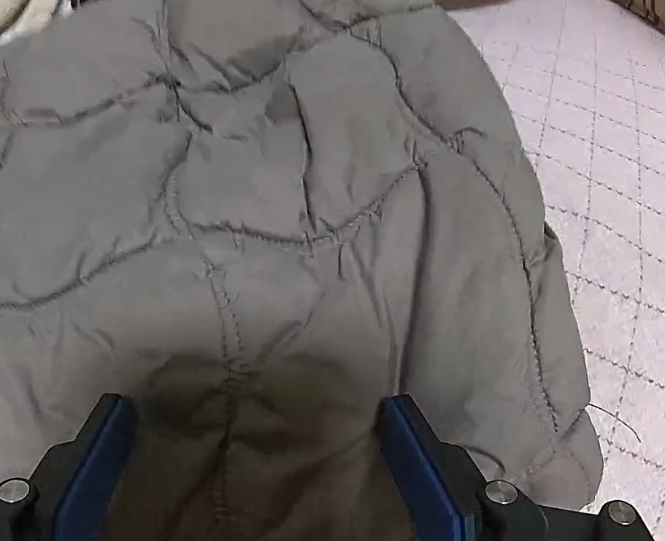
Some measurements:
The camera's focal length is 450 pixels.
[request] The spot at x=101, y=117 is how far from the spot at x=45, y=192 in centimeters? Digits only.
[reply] 4.6
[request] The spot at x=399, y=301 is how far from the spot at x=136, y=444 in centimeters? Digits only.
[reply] 8.2
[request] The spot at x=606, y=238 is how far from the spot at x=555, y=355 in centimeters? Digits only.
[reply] 12.4
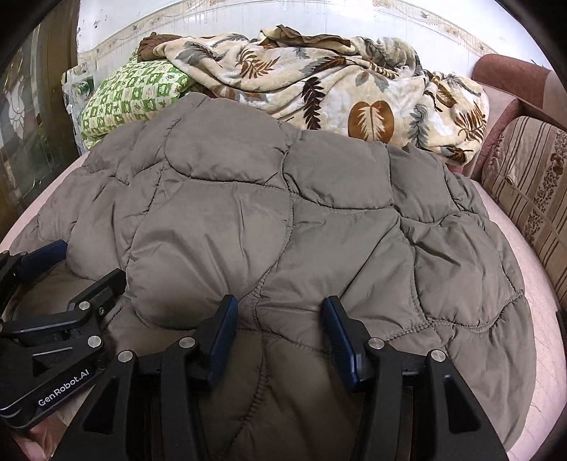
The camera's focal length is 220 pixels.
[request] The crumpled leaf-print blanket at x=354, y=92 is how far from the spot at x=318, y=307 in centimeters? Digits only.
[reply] 50.6
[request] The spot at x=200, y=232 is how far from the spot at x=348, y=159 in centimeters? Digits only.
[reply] 12.0
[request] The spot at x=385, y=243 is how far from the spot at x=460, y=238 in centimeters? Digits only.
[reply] 5.9
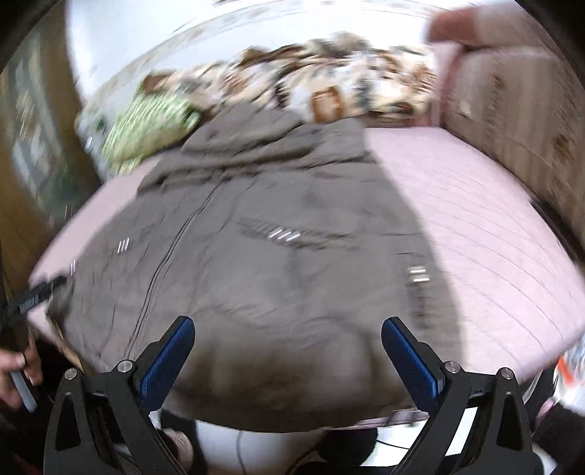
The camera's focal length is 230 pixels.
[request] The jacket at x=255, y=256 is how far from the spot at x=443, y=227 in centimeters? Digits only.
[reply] 22.4
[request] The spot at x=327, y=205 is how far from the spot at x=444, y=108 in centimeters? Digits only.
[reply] 70.1
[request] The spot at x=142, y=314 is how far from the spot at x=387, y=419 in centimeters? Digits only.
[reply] 22.4
